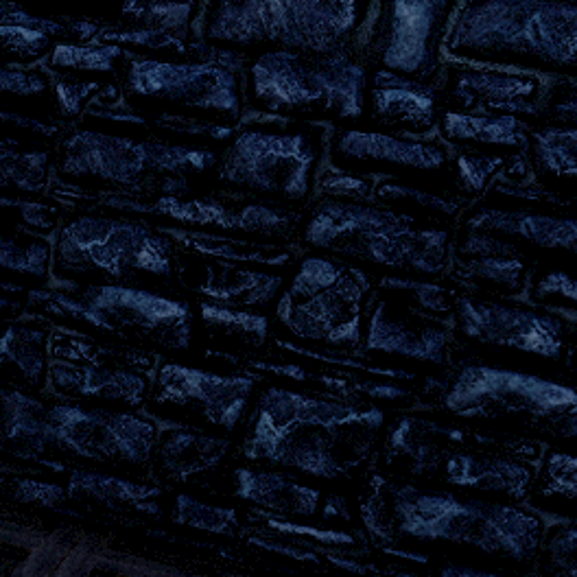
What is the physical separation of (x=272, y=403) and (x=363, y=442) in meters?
0.57

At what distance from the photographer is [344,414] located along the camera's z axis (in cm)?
407

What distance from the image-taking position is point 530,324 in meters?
4.24

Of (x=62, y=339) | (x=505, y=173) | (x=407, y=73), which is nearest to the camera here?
(x=62, y=339)

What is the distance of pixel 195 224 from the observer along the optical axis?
166 inches

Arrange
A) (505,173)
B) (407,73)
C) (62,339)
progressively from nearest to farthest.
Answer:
(62,339), (505,173), (407,73)

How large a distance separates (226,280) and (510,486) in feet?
6.44

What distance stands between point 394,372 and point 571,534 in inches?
50.7

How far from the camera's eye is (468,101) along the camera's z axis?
464 centimetres

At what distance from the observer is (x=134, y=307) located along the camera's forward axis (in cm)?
406

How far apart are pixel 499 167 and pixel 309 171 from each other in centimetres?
106

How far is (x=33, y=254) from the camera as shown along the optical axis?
4.11 metres

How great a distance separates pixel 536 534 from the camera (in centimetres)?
411

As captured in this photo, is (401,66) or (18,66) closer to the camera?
(18,66)

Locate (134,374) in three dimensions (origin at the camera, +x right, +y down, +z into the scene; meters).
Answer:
(-0.93, 0.52, 4.07)

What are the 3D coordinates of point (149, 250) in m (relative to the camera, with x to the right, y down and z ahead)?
(-0.84, -0.22, 4.14)

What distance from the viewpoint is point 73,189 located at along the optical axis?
4.17m

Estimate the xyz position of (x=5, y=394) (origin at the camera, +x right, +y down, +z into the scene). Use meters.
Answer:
(-1.73, 0.64, 3.99)

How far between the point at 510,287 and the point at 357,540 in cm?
166

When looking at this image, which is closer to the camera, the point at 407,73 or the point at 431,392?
the point at 431,392

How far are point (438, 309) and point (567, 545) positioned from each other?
1.47 metres

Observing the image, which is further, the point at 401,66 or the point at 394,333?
the point at 401,66

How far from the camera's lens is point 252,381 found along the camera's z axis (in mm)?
4128
